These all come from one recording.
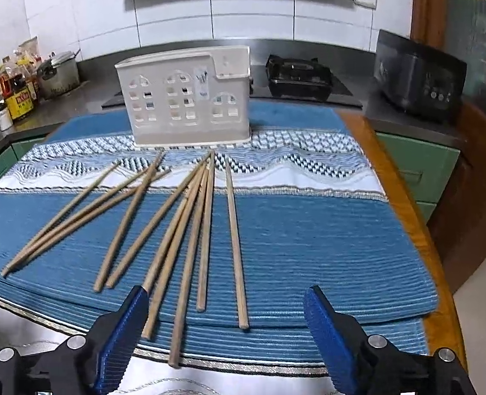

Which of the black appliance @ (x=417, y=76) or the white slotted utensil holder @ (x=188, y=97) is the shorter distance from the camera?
It looks like the white slotted utensil holder is nearer.
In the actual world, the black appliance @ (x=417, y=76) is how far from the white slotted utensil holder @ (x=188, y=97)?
24.9 inches or so.
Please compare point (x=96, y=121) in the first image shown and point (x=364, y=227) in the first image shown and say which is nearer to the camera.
Point (x=364, y=227) in the first image shown, by the look of it.
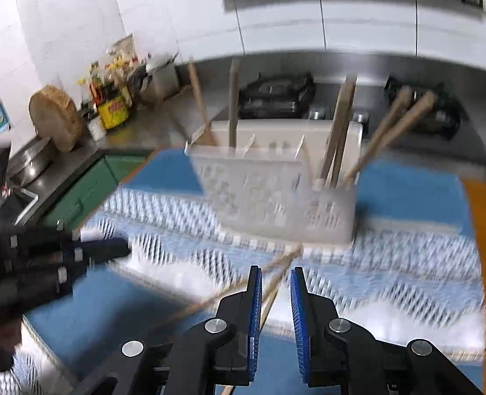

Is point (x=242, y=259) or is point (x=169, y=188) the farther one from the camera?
It would be point (x=169, y=188).
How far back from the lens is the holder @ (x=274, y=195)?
The holder @ (x=274, y=195) sits about 11.5 inches away.
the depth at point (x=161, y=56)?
Roughly 39.9 inches.
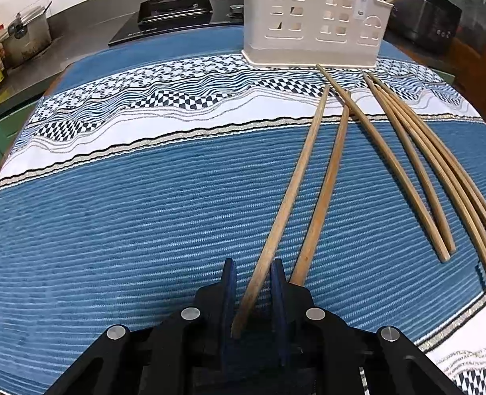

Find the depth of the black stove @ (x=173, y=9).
I'd say 20.5 inches.
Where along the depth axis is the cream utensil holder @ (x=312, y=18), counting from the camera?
I'd say 8.5 inches.
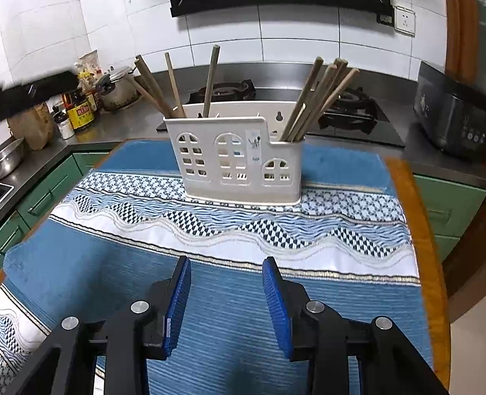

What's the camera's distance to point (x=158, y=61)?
About 39.4 inches.
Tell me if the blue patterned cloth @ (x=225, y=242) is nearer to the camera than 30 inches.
Yes.
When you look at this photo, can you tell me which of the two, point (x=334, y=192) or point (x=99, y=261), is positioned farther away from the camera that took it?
Point (x=334, y=192) is more distant.
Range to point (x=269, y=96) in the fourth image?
Depth: 34.2 inches.
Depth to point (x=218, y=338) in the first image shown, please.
It's roughly 7.1 inches from the lens.
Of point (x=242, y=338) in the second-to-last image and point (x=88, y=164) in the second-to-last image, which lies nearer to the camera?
It's point (x=242, y=338) in the second-to-last image.
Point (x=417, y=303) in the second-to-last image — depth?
Somewhere near 4.3 inches.
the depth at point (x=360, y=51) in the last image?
The depth is 29.8 inches.
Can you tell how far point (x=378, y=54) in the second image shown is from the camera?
29.1 inches, roughly.
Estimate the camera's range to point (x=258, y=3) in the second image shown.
Roughly 32.0 inches.
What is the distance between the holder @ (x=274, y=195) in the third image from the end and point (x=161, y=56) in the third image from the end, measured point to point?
Around 40.0 inches, point to point.
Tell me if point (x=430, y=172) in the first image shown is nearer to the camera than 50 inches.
Yes.
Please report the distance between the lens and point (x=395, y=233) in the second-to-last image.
About 5.4 inches.
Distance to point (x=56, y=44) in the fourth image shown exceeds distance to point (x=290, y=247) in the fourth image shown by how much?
It's 17.4 inches deeper.
